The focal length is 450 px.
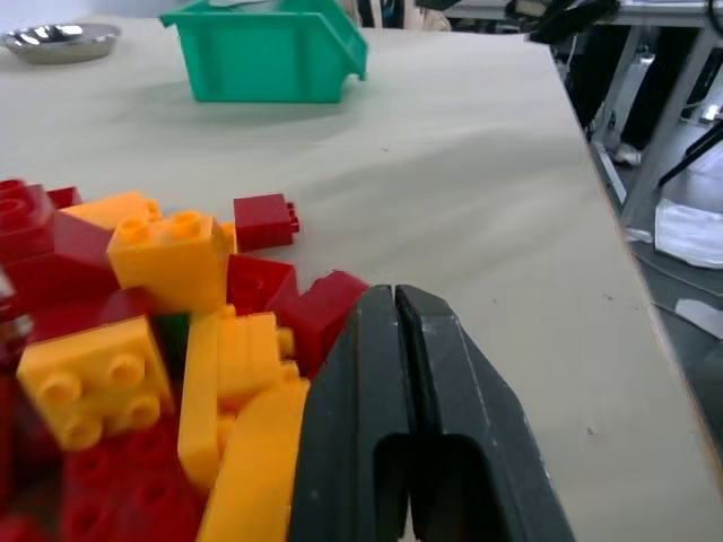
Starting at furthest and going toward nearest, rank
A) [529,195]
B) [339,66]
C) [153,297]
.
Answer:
1. [339,66]
2. [529,195]
3. [153,297]

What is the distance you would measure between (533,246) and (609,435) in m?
0.115

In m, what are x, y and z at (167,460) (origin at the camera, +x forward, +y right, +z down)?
(0.120, -0.053, 0.051)

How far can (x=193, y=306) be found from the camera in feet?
0.496

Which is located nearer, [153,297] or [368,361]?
[368,361]

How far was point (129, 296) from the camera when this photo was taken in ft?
0.456

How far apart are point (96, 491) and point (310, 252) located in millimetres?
144

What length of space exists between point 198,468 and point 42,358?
0.168 feet

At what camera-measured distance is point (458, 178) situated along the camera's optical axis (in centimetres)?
30.6

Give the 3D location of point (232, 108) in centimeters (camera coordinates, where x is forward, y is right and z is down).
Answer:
(41.9, -12.2, -15.5)

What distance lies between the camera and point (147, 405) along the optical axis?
12.7 centimetres

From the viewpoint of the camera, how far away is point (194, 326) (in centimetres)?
14.8

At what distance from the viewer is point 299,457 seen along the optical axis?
58 mm

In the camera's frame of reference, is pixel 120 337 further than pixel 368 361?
Yes

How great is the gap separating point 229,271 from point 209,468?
84 mm

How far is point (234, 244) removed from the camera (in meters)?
0.211

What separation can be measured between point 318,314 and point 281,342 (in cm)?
1.7

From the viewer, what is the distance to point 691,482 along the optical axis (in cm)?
14.2

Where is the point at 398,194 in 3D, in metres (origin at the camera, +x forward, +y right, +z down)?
(0.287, 0.024, -0.050)

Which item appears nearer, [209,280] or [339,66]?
[209,280]

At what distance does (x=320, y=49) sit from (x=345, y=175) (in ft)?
0.489

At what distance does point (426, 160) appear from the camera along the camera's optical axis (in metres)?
0.328

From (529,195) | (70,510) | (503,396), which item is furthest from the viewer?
(529,195)
